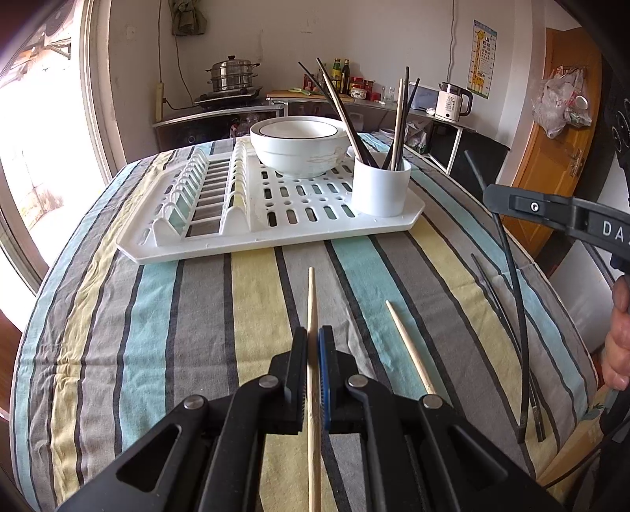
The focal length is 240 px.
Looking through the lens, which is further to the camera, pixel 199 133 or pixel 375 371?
pixel 199 133

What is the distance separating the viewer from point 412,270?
0.767ft

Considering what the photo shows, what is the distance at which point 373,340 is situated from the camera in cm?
17.9

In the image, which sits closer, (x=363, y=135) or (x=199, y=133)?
(x=363, y=135)

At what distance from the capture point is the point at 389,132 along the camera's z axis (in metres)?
1.401

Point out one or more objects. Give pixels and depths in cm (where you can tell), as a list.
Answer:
- striped tablecloth (189, 315): 18.5 cm
- wooden chopstick (312, 299)
- white dish rack (276, 213): 28.0 cm
- white utensil cup (381, 187): 24.9 cm

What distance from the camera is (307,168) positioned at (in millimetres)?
313

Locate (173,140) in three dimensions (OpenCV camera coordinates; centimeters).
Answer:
(-83.2, -78.7, 114.0)

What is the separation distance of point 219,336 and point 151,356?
62mm

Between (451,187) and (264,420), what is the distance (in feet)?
1.567

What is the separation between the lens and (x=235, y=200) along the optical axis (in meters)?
0.247

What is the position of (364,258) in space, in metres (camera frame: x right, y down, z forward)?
(0.053, -0.013, 0.242)

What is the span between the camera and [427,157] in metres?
1.450

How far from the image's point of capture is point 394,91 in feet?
3.991

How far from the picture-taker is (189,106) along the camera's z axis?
120.4 centimetres

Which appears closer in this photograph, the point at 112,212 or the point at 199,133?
the point at 112,212

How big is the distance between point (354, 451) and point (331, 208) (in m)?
0.256

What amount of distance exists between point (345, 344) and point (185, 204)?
0.261 metres
